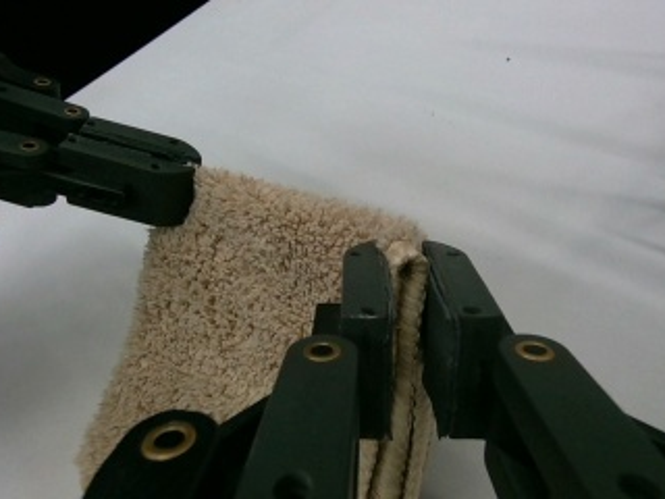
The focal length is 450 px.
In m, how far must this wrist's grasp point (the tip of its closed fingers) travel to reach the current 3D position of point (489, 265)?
0.094

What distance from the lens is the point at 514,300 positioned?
0.177 m

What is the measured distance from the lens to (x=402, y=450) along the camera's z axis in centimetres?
8.7

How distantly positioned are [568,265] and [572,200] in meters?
0.036

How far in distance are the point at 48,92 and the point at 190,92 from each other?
0.226 m

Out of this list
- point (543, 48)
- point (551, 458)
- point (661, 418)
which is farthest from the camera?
point (543, 48)

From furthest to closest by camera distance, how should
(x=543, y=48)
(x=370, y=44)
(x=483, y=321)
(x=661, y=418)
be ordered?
(x=370, y=44)
(x=543, y=48)
(x=661, y=418)
(x=483, y=321)

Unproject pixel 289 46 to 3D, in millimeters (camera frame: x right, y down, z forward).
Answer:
(-36, -173, 387)

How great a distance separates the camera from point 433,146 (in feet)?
0.815

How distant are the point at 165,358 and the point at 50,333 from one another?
0.130 metres

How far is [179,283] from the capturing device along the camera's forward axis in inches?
6.43

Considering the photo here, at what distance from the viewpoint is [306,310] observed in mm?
134

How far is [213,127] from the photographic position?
34.2 centimetres

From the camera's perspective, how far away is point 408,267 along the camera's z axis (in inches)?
3.75

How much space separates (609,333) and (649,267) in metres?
0.034

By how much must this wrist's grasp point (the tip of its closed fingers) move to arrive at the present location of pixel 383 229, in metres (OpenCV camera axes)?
(-0.003, -0.011, 0.003)

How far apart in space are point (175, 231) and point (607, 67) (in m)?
0.242

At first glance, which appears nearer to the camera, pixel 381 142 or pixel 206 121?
pixel 381 142

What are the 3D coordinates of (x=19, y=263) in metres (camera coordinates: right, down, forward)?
(-0.209, 0.009, 0.316)

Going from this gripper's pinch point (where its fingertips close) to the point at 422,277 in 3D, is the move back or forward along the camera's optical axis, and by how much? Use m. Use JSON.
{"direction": "back", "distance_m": 0.019}

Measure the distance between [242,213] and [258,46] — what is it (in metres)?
0.314

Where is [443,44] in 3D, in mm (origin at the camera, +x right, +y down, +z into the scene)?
(78, -143, 309)

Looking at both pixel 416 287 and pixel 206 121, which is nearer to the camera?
pixel 416 287

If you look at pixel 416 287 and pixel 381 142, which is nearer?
pixel 416 287

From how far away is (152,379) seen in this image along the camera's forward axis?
0.563 feet

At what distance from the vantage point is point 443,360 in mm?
78

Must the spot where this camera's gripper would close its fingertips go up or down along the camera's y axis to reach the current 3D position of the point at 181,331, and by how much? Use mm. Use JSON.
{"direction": "down", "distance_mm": 23}
